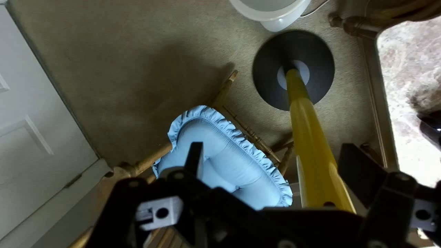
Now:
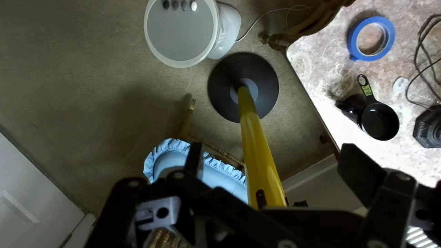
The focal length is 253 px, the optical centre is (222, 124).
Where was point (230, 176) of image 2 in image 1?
[258, 163]
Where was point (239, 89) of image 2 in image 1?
[289, 71]
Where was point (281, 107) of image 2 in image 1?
[327, 103]
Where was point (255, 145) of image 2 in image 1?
[314, 140]
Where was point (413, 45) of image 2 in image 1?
out of view
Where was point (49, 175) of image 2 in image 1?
[72, 111]
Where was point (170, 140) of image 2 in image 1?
[204, 107]
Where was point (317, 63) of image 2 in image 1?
[412, 59]
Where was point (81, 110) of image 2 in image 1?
[116, 53]
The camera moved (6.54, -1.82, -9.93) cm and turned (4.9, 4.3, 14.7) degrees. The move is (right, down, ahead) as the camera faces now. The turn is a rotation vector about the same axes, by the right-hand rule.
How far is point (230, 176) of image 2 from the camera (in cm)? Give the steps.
Match in image 1: (258, 163)
Lens distortion: small
With the camera's turn undone = (258, 163) rotated by (-4.9, -4.3, -14.7) degrees = (251, 177)
Parallax in x = 251 - 230 = 21 px
Pixels from centre = 251 - 222 = 29 px
Depth = (focal length · move right - pixels from centre · move ahead) / parallax = (253 · 6.54 - 29 · (-9.93)) / 21 = (1654.62 - (-287.97)) / 21 = 1942.59 / 21 = 92.5 cm
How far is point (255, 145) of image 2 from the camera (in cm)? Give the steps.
Match in image 1: (314, 140)
Lens distortion: small
With the camera's turn undone = (314, 140) rotated by (-4.9, -4.3, -14.7) degrees = (297, 140)
Parallax in x = 297 - 255 = 42 px
Pixels from centre = 297 - 222 = 75 px
Depth = (focal length · move right - pixels from centre · move ahead) / parallax = (253 · 6.54 - 75 · (-9.93)) / 42 = (1654.62 - (-744.75)) / 42 = 2399.37 / 42 = 57.1 cm
